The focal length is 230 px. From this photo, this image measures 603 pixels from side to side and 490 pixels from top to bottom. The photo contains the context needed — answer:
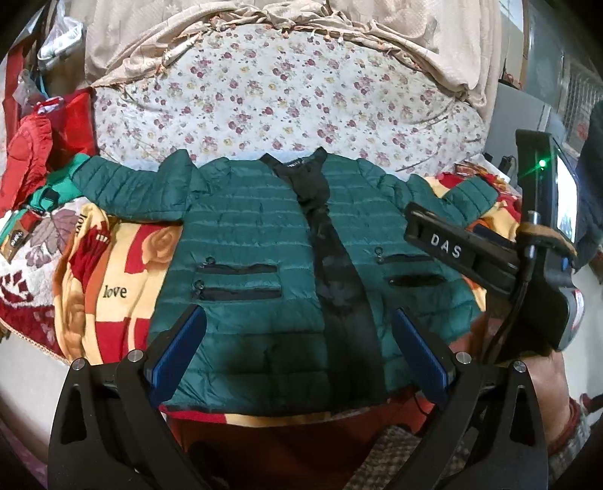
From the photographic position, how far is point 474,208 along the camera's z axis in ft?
1.68

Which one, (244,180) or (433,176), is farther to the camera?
(433,176)

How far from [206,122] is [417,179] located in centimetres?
60.7

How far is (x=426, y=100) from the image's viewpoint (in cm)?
62.1

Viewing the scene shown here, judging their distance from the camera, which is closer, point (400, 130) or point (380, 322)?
point (380, 322)

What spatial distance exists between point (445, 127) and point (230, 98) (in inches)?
30.16

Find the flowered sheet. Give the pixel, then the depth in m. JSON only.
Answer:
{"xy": [286, 98], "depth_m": 0.576}

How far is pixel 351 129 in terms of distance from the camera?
24.95 inches

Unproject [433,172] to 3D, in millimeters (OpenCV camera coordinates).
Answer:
(472, -261, 685)

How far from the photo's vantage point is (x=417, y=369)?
0.08 metres

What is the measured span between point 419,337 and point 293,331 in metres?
0.18

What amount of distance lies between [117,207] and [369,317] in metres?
0.54

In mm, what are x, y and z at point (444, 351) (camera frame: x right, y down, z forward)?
(55, 39, 68)

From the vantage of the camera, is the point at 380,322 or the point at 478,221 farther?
the point at 478,221

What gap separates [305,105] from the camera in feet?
1.94

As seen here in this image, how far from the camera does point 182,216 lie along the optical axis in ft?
1.26

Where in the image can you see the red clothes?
[34, 143]

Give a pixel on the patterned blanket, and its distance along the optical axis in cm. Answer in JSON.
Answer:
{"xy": [112, 271], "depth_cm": 30.5}

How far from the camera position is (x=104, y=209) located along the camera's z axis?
0.39m

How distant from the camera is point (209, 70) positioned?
508 mm
